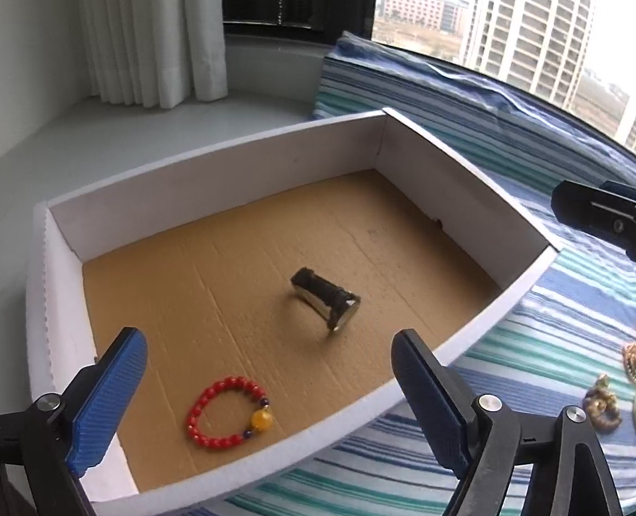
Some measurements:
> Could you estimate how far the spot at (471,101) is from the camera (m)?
0.534 metres.
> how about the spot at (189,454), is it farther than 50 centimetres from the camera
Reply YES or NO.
NO.
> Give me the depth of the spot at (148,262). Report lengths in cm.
35.3 centimetres.
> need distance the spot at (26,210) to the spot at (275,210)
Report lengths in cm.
41.2 centimetres.
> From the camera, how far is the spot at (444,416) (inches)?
3.1 inches.
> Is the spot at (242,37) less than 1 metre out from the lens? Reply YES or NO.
YES.
